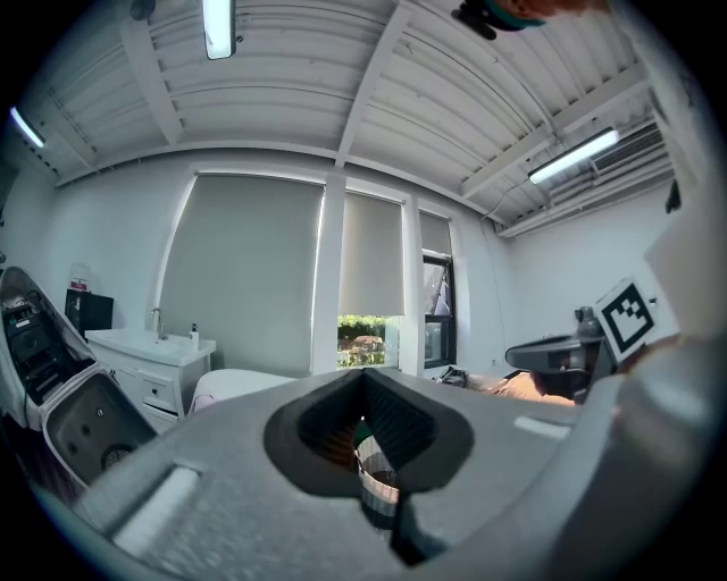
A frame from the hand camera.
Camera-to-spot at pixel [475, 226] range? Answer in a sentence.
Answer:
Relative to the camera, the spot at pixel [475, 226] sits at a depth of 7.5 ft.
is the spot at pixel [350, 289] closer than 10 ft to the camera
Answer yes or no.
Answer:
yes
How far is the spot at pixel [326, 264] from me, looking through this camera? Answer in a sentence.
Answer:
The range from the camera to the spot at pixel [326, 264] is 4.9 ft.
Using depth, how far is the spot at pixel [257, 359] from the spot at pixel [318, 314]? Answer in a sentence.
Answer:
The spot at pixel [257, 359] and the spot at pixel [318, 314] sit about 2.3 ft from each other.
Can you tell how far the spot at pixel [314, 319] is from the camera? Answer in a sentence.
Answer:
Measured from the camera, the spot at pixel [314, 319] is 4.6 ft away.
